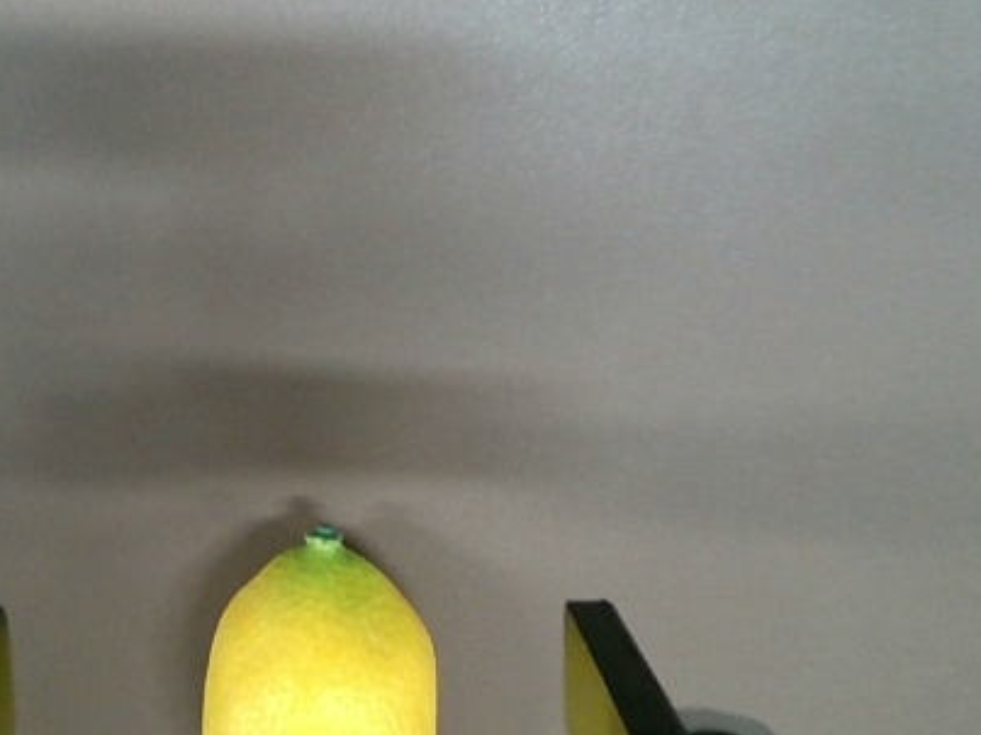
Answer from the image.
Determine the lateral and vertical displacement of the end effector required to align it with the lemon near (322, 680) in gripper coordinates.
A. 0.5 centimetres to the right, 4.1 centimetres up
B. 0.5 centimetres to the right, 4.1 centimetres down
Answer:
B
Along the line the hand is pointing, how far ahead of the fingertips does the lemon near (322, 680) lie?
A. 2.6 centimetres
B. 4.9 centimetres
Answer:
B
